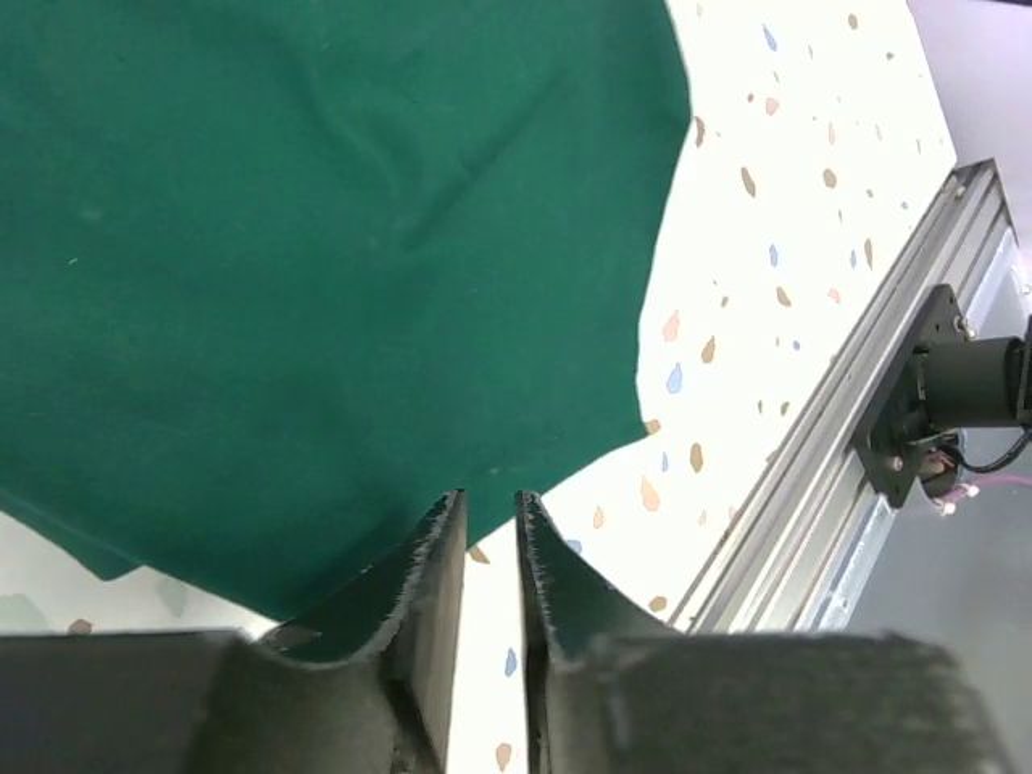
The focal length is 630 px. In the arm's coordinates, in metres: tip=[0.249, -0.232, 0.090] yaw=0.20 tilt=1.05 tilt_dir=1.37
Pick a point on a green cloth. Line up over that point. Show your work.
Green cloth: pixel (328, 242)
Where the gripper would land: (416, 486)
Error right in the image ≈ -0.031 m
Error up in the image ≈ 0.062 m
Image right, in the arm's axes = (cos(yaw), sin(yaw)) = (cos(0.20), sin(0.20)) = (0.980, 0.199)
Image up, in the arm's axes = (-sin(yaw), cos(yaw)) = (-0.199, 0.980)
Move = error right × image right + error up × image up = -0.031 × (0.980, 0.199) + 0.062 × (-0.199, 0.980) = (-0.043, 0.055) m
Goal = tip + move = (0.249, -0.232) + (-0.043, 0.055) = (0.206, -0.177) m
Distance to move = √((-0.043)² + 0.055²) = 0.070 m
Lined up before the move (within 0.02 m)? 0.070 ≥ 0.02, so no
